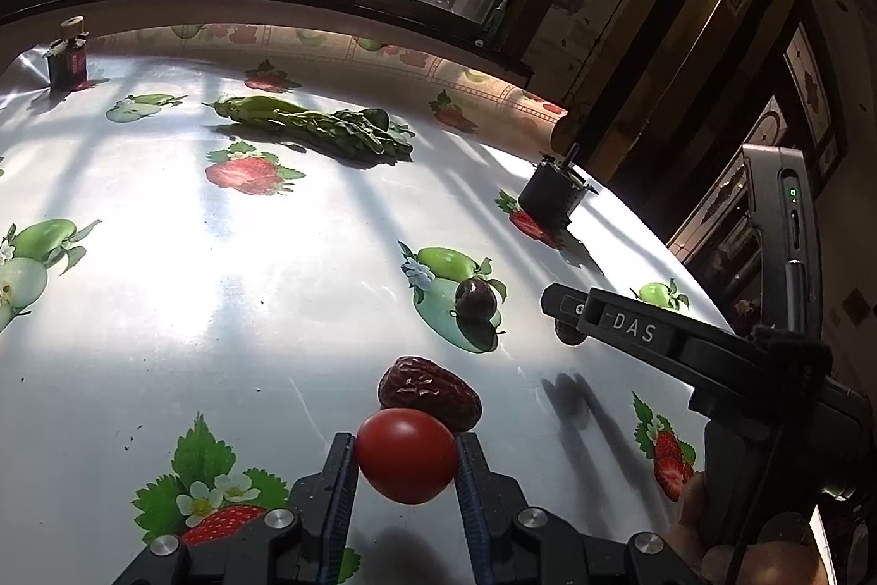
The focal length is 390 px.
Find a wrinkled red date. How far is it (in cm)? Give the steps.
Position in the image: (416, 382)
Edge pixels: (383, 375), (481, 409)
Apparent size = sqrt((481 - 383)^2 + (409 - 375)^2) = 104 px
Actual size ≈ 4.4 cm
Depth = focal length * actual size / apparent size = 390 * 4.4 / 104 = 16.5 cm
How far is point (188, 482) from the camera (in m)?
0.116
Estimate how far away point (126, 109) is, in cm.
26.1
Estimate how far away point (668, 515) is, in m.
0.184
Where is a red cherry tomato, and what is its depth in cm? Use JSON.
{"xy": [406, 453], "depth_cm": 10.6}
